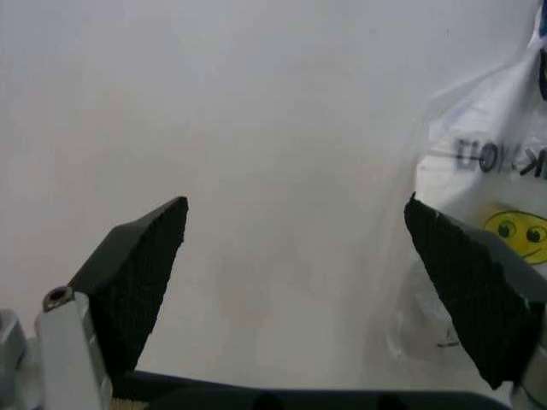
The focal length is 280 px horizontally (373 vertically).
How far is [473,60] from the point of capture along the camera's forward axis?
14.99 inches

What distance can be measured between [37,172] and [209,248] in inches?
10.50

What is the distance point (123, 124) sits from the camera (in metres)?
0.393

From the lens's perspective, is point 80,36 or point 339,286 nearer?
point 80,36

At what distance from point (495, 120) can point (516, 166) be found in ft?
0.217

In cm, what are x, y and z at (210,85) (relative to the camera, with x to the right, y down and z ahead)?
(-8.5, -12.6, 38.3)

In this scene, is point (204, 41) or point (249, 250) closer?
point (204, 41)

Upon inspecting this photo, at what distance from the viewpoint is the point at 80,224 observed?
429 millimetres

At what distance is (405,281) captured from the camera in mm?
395

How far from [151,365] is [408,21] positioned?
581mm

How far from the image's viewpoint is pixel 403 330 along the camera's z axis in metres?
0.414

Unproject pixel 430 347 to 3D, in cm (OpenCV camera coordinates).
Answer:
(23.7, 15.8, 41.5)

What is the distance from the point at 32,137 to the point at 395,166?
530 millimetres

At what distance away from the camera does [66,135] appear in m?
0.395

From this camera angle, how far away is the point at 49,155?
1.318ft

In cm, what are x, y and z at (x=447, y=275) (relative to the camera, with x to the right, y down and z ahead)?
(6.3, 1.8, 9.9)

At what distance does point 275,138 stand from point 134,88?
0.202 m

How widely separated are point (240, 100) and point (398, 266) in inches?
12.49

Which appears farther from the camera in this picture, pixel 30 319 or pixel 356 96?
pixel 30 319

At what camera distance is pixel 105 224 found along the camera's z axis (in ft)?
1.411

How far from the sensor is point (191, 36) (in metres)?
0.367
